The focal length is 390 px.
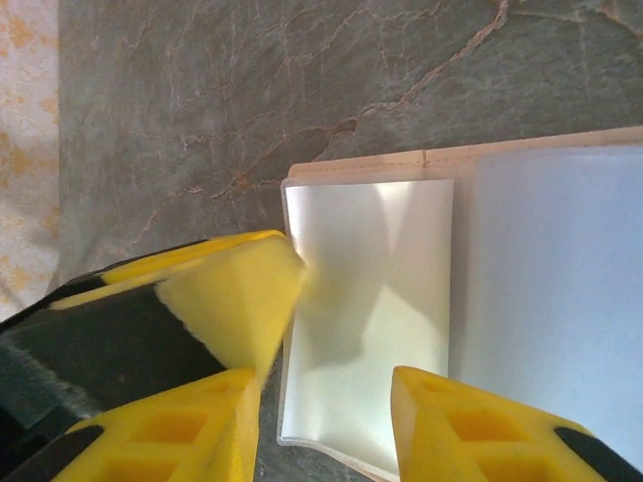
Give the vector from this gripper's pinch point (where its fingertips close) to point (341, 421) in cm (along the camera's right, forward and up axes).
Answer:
(0.5, 4.7, -3.1)

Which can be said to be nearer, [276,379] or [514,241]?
[514,241]

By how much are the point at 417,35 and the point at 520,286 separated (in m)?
0.078

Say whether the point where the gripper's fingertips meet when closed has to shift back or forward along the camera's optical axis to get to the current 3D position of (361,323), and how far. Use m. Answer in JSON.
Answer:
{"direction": "forward", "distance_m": 0.034}

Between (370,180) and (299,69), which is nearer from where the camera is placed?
(370,180)

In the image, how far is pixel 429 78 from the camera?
11.4cm

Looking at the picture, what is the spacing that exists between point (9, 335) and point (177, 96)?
172mm

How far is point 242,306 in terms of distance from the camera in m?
0.097

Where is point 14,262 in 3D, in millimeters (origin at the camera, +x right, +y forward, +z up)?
(-373, 467, -30)

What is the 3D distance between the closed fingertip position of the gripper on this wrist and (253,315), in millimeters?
25

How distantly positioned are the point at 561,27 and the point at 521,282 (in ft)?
0.198

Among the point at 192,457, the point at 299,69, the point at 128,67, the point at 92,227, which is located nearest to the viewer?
the point at 192,457

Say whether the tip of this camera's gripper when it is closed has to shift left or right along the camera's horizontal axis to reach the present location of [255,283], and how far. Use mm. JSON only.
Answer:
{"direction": "left", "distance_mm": 19}

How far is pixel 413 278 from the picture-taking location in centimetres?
11.4

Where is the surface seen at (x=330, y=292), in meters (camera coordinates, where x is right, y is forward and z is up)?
(0.002, 0.135, -0.019)

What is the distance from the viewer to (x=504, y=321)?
0.313 feet

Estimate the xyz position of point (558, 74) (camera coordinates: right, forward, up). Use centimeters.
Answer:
(5.5, 9.2, 3.8)

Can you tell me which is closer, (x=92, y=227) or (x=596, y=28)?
(x=596, y=28)

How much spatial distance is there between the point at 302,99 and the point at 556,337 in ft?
0.381

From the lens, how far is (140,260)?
143 millimetres

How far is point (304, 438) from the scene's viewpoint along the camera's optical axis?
155 mm

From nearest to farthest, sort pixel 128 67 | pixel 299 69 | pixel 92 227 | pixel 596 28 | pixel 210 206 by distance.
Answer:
1. pixel 596 28
2. pixel 299 69
3. pixel 210 206
4. pixel 128 67
5. pixel 92 227

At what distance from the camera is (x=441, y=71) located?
11.2cm

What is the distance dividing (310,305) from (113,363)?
0.069 metres

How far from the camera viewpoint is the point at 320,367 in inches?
5.62

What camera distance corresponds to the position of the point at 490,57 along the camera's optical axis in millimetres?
102

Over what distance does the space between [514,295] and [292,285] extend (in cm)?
5.7
